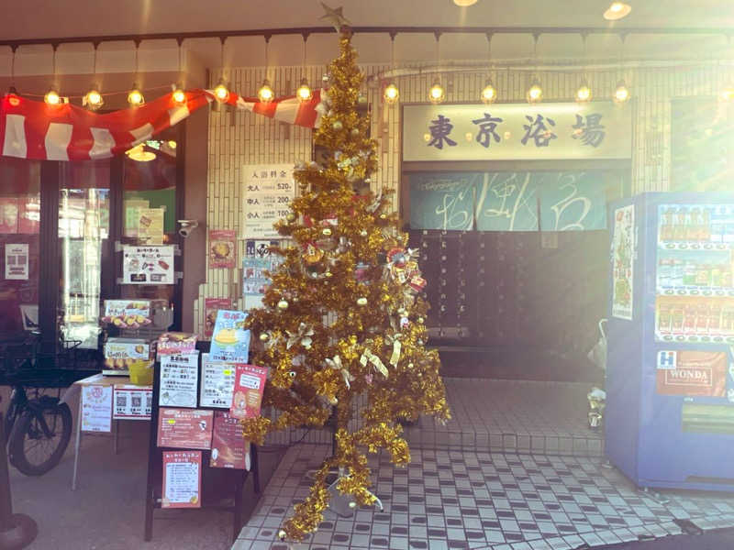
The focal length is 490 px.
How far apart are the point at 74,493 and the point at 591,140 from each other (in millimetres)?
6346

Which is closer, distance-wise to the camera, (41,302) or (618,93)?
(618,93)

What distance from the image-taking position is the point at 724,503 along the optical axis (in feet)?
13.1

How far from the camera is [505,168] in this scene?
19.3 ft

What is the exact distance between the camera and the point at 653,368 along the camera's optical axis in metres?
4.04

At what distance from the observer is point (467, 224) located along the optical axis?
6410 mm

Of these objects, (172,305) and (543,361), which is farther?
(543,361)

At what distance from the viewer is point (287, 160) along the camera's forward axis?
570 cm

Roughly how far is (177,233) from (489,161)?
384cm

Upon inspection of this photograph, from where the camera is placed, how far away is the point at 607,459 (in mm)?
4742

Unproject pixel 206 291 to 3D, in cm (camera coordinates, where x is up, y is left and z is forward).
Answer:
(-19, 189, 578)

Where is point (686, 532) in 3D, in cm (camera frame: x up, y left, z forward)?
(-187, -232, 355)

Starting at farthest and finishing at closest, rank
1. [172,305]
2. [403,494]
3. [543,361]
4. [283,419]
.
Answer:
[543,361]
[172,305]
[403,494]
[283,419]

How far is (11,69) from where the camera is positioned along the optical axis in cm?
602

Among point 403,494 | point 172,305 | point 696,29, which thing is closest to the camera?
point 403,494

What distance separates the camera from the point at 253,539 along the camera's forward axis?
3367 millimetres

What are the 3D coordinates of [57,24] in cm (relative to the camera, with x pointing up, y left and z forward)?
(269, 331, 525)

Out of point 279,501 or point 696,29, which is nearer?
point 279,501

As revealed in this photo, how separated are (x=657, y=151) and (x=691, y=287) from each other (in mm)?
2255

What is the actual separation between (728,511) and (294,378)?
3.57 meters

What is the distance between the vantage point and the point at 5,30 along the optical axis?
5.40 metres

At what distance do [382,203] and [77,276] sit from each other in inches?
185

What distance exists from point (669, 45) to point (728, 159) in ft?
5.00
